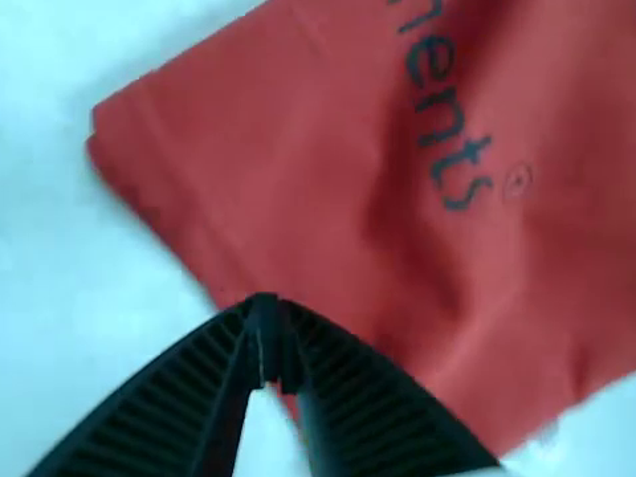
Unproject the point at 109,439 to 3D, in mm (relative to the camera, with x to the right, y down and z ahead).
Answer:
(-31, 30, 89)

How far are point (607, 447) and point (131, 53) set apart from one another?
196mm

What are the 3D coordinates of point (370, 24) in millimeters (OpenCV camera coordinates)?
(14, -58, 161)

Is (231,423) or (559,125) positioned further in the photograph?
(559,125)

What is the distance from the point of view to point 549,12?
15.8cm

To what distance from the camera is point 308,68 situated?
0.165 m

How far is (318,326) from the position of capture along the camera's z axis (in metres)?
0.118

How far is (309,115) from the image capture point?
170 millimetres

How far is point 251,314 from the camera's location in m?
0.125

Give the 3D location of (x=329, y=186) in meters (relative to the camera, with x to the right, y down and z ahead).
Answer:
(0.003, -0.016, 0.178)

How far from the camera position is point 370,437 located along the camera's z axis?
0.294 feet

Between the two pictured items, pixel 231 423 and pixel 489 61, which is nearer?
pixel 231 423

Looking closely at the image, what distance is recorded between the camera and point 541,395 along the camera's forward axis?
0.198 m

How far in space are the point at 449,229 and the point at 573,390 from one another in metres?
0.070

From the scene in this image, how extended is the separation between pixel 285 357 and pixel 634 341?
0.130m

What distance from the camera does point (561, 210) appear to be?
0.588 feet

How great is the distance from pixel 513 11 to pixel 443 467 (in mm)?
123

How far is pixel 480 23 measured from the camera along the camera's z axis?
16.0 centimetres

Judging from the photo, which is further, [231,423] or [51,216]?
[51,216]

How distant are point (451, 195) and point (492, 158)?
16 mm

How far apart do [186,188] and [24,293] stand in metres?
0.064
